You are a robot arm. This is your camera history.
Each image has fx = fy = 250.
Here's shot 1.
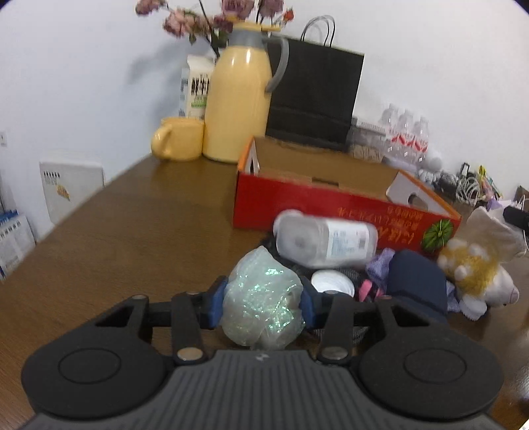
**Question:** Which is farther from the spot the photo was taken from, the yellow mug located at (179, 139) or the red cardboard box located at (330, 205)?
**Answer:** the yellow mug

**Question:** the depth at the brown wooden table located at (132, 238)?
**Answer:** approx. 24 centimeters

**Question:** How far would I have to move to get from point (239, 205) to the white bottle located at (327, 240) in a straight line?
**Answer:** approx. 12 centimeters

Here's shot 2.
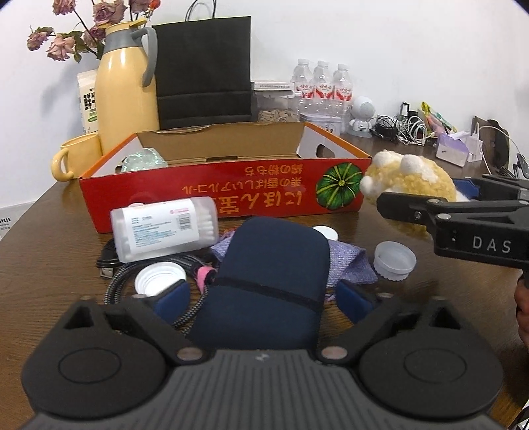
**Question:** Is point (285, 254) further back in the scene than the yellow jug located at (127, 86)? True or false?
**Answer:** false

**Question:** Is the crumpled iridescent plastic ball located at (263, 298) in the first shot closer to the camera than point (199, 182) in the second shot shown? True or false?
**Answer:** true

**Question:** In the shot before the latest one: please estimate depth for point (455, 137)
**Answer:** approx. 68 centimeters

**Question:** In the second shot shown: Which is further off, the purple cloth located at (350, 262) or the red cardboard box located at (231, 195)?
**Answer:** the red cardboard box

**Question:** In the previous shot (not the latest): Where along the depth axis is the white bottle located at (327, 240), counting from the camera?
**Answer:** approx. 19 centimeters

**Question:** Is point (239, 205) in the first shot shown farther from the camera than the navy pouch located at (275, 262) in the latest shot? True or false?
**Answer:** true

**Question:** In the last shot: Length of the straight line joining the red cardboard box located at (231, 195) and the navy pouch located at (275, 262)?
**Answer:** approx. 12 centimeters

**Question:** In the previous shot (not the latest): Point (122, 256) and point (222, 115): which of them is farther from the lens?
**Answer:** point (222, 115)

